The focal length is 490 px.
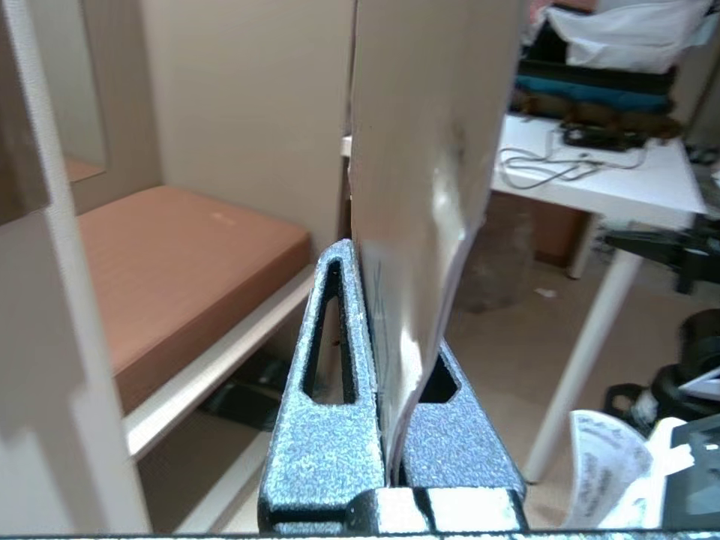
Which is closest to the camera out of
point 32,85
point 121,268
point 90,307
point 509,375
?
point 32,85

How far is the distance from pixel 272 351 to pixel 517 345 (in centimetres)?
78.2

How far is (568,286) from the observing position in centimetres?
188.8

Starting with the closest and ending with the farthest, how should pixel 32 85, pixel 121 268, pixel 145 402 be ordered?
pixel 32 85
pixel 145 402
pixel 121 268

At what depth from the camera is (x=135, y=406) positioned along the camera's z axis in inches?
26.60

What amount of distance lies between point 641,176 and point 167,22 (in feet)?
3.127

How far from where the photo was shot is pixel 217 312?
80.7 centimetres

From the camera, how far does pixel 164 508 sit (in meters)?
0.923

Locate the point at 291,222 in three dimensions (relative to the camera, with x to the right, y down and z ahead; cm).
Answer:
(-15.6, -10.6, 107.7)

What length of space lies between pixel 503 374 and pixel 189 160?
1.048 meters

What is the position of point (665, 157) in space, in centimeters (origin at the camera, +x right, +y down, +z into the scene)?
(56.0, -20.7, 95.1)

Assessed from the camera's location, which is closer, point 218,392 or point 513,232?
point 218,392

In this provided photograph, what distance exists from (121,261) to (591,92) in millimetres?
1036

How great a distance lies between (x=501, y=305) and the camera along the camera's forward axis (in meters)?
1.726

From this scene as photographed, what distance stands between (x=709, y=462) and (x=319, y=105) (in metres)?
0.814

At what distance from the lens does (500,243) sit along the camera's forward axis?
1.626 metres

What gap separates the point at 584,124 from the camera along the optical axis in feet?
3.594

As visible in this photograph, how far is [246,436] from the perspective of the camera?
1.098 m

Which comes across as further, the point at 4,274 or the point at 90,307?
the point at 90,307

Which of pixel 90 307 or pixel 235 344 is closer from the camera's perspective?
pixel 90 307

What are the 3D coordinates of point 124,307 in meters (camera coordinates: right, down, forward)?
(-0.372, 0.060, 0.735)

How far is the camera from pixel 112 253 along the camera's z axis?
2.814ft

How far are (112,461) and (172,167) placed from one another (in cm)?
85.6
